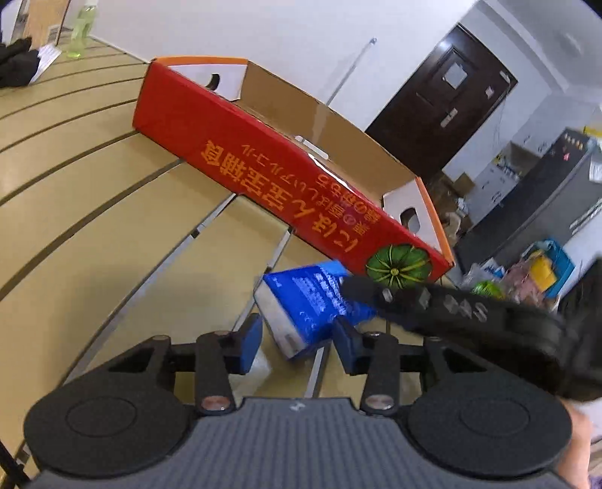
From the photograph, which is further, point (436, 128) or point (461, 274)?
point (436, 128)

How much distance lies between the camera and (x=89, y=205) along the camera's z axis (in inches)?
5.85

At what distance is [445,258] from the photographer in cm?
23.7

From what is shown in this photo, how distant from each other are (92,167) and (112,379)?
182 millimetres

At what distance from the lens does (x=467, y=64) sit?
2508mm

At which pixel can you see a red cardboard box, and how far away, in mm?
(263, 158), 213 mm

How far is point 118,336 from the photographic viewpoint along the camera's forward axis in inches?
4.59

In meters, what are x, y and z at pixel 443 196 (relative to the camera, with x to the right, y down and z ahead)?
(1.736, -0.679, 2.998)

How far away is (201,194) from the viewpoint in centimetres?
21.8

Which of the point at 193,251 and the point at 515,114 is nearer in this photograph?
the point at 193,251

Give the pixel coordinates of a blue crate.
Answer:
(557, 263)

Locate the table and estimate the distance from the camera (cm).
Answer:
(94, 225), 14.3 cm

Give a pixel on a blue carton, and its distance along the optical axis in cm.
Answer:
(307, 301), 17.5 cm

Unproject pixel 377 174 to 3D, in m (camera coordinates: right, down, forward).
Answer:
(0.126, -0.124, 0.420)

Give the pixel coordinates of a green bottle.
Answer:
(81, 29)

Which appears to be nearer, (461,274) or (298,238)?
(298,238)

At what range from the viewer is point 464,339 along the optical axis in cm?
11.6

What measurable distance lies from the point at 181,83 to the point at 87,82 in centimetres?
18.5

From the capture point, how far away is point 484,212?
2713mm

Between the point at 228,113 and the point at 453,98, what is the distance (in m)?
3.853

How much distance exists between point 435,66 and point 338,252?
381.4cm

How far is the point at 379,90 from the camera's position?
119.4 centimetres
